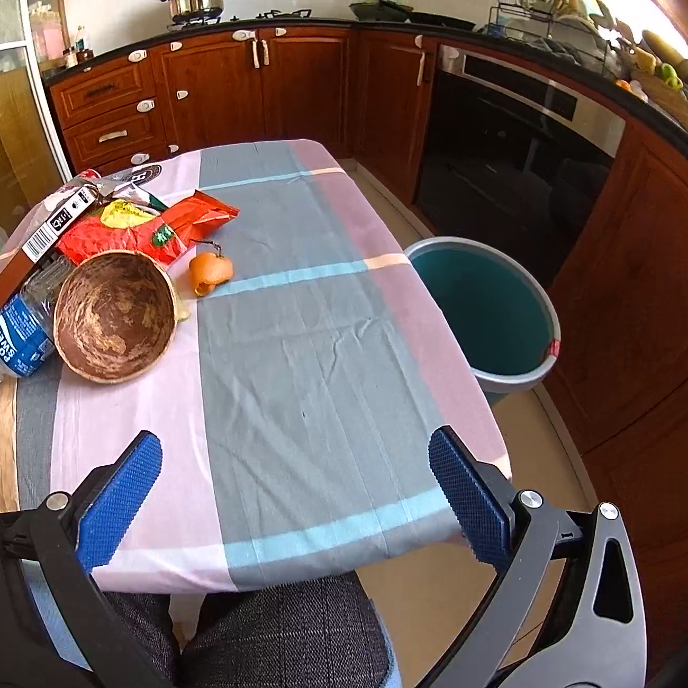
Depth check: which is nearer the camera, the bowl or the teal bin?

The bowl

The orange peel or the oven, which one's closer?

The orange peel

Is the breadth of the orange peel smaller than 20 millimeters? Yes or no?

No

